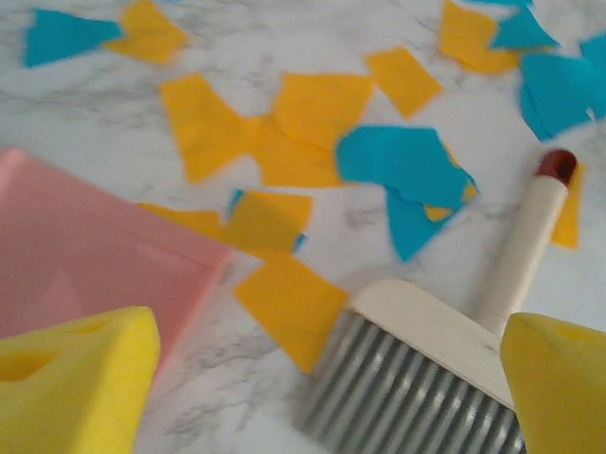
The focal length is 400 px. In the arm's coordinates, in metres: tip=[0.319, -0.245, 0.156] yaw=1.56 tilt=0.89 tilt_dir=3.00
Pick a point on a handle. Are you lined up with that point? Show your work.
Handle: pixel (511, 280)
Spot straight below the gripper: (290, 347)
Offset right in the image ~ 0.139 m
Offset up in the image ~ 0.042 m
Image right, in the arm's axes = (cos(yaw), sin(yaw)) = (cos(1.56), sin(1.56)) = (0.011, 1.000)
Image up, in the arm's axes = (-sin(yaw), cos(yaw)) = (-1.000, 0.011)
Move = offset right * image right + offset up * image up = 0.139 * (0.011, 1.000) + 0.042 * (-1.000, 0.011) = (-0.040, 0.139) m
Goal = tip + move = (0.319, -0.245) + (-0.040, 0.139) = (0.279, -0.106) m
Length of the move = sqrt((-0.040)**2 + 0.139**2) = 0.145 m
Lined up (within 0.02 m)? 0.145 >= 0.02, so no
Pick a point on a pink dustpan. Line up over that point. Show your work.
Pink dustpan: pixel (83, 253)
Spot straight below the gripper: (290, 347)
Offset right in the image ~ -0.121 m
Offset up in the image ~ 0.048 m
Image right, in the arm's axes = (cos(yaw), sin(yaw)) = (cos(1.56), sin(1.56)) = (0.011, 1.000)
Image up, in the arm's axes = (-sin(yaw), cos(yaw)) = (-1.000, 0.011)
Move = offset right * image right + offset up * image up = -0.121 * (0.011, 1.000) + 0.048 * (-1.000, 0.011) = (-0.049, -0.120) m
Goal = tip + move = (0.319, -0.245) + (-0.049, -0.120) = (0.270, -0.365) m
Length of the move = sqrt((-0.049)**2 + (-0.120)**2) = 0.130 m
Lined up before moving (within 0.02 m)? 0.130 >= 0.02, so no
